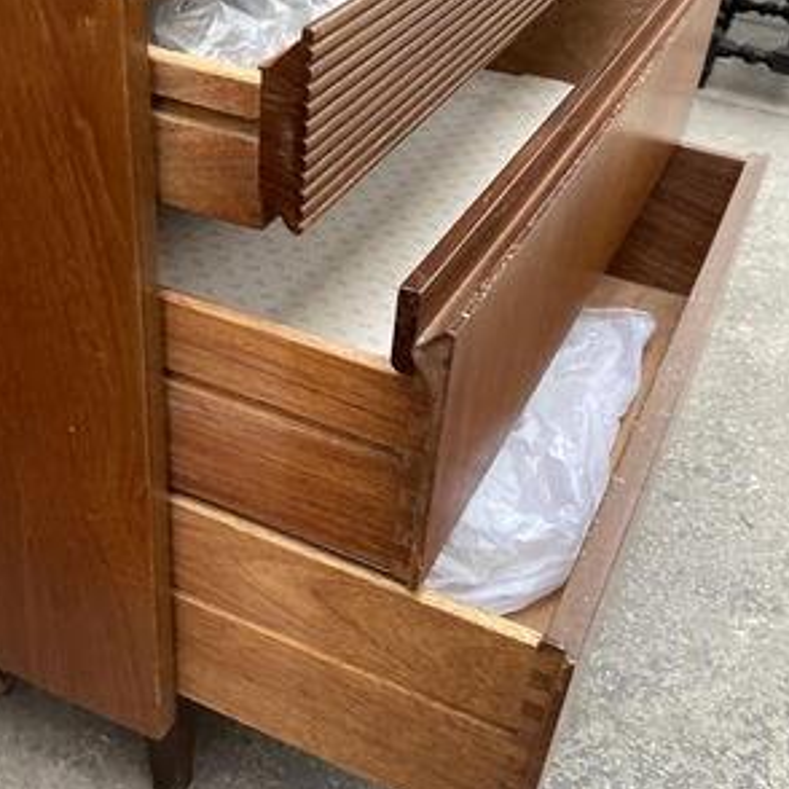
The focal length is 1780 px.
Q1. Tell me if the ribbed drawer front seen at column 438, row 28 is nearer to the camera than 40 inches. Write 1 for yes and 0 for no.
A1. 0

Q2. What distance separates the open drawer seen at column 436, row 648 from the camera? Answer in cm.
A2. 155 centimeters

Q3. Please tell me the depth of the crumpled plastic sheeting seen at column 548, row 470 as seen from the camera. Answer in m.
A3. 1.88 meters

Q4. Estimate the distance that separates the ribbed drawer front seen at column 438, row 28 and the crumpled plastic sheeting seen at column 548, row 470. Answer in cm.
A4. 59 centimeters

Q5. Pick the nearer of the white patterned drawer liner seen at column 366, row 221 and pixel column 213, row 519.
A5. pixel column 213, row 519

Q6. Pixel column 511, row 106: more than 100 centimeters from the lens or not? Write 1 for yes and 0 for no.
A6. 1

